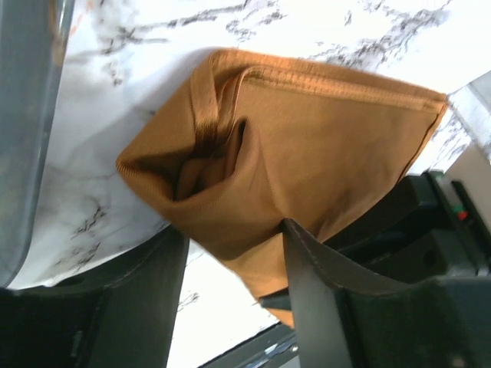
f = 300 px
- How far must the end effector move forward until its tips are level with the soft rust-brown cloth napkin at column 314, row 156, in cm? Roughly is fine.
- Around 4cm.
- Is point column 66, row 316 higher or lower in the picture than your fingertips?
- Lower.
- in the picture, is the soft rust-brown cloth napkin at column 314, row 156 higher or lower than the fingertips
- Higher.
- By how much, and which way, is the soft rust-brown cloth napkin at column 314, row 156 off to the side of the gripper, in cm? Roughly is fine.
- Right 4cm.
